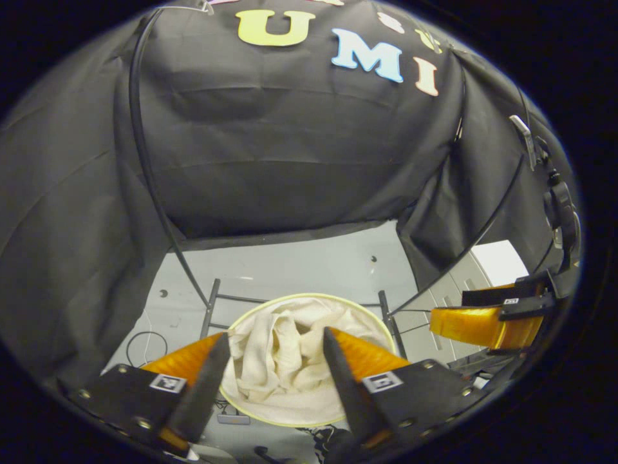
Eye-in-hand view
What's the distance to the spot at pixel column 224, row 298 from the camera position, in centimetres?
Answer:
82.2 centimetres
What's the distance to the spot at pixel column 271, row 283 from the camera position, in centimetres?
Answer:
88.6 centimetres
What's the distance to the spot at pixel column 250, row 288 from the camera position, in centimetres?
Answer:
85.5 centimetres
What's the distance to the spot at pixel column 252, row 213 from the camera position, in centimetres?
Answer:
96.7 centimetres
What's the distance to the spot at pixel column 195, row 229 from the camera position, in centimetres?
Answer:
94.9 centimetres
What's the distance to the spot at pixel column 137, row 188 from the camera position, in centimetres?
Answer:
66.9 centimetres
